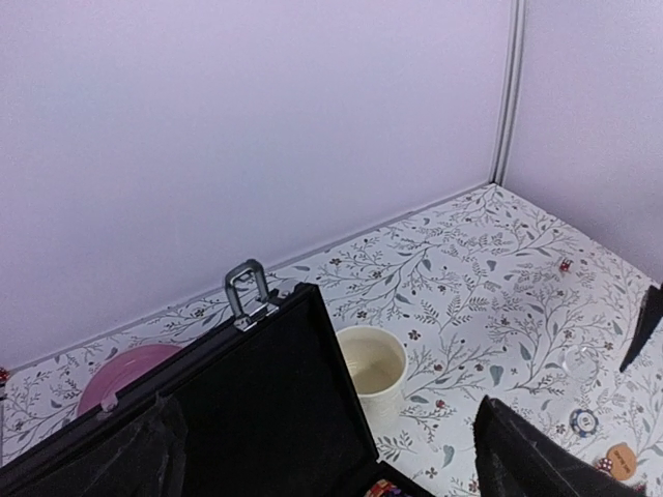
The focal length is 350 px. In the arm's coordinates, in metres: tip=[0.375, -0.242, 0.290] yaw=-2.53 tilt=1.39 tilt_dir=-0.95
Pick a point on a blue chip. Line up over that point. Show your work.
Blue chip: at (583, 421)
Where the gripper would land: below the image
Gap right in the image ≈ 0.310 m
Gap up in the image ≈ 0.087 m
Image right, in the arm's axes = (cos(yaw), sin(yaw)) = (cos(-2.53), sin(-2.53)) = (-0.819, -0.574)
Image up, in the arm's axes = (-sin(yaw), cos(yaw)) = (0.574, -0.819)
Move = gap right × image right + gap up × image up = 0.310 × (-0.819, -0.574) + 0.087 × (0.574, -0.819) = (-0.204, -0.249) m
Target = tip + move = (0.375, -0.242) + (-0.204, -0.249) = (0.171, -0.491) m
Length of the move = √((-0.204)² + (-0.249)²) = 0.322 m
Lined up to begin with (within 0.02 m)? 0.322 ≥ 0.02, so no
